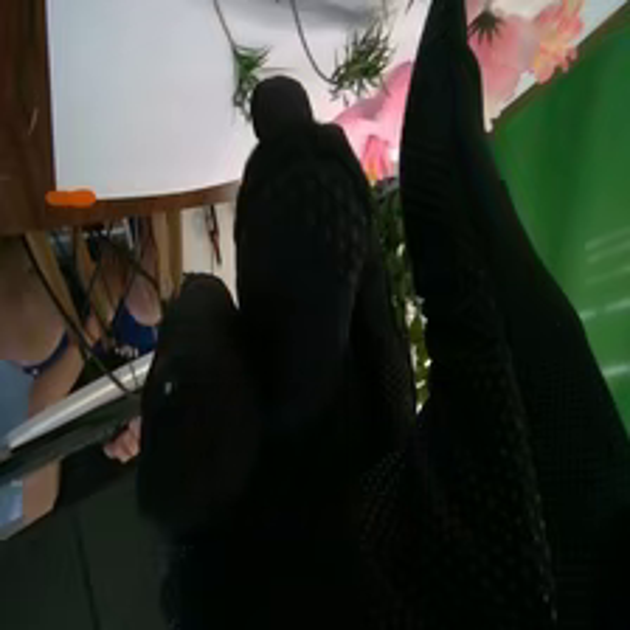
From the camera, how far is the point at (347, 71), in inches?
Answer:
Approximately 7.1 in
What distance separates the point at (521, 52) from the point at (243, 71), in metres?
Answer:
Approximately 0.151 m
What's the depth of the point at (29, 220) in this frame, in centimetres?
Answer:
Approximately 16.4 cm
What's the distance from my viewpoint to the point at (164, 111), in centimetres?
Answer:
Approximately 14.6 cm
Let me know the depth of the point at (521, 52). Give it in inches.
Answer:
Approximately 6.8 in
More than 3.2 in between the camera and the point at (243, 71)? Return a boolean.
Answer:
True
